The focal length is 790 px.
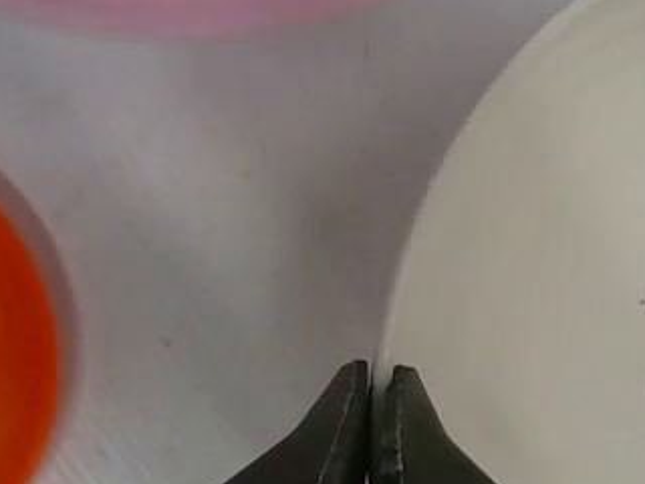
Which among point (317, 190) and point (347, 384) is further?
point (317, 190)

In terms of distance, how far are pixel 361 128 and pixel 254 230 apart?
52 millimetres

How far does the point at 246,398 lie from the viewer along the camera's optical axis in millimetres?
267

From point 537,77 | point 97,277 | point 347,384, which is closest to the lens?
point 347,384

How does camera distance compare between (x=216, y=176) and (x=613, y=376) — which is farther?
(x=216, y=176)

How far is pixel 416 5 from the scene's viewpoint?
285mm

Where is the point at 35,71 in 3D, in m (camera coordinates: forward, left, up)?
(0.265, 0.090, 0.054)

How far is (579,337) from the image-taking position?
17.5 cm

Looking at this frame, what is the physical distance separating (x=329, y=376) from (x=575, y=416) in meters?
0.110

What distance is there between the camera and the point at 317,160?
27.6 centimetres

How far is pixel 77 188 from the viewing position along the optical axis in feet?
0.866

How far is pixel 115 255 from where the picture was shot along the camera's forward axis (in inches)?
10.40

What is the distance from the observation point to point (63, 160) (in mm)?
264

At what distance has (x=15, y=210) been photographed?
0.856ft

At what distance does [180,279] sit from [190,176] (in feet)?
0.112

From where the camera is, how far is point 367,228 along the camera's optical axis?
277 mm

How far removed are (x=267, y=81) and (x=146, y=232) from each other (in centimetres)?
6.5

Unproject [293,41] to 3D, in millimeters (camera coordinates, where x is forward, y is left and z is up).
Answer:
(277, 9, 68)

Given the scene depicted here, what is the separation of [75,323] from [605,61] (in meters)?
0.181

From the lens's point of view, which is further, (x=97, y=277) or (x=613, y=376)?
(x=97, y=277)

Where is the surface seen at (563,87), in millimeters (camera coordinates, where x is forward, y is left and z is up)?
(165, -51, 33)

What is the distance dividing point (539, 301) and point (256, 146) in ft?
0.431

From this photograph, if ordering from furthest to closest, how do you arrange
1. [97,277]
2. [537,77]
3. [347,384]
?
[97,277] → [537,77] → [347,384]
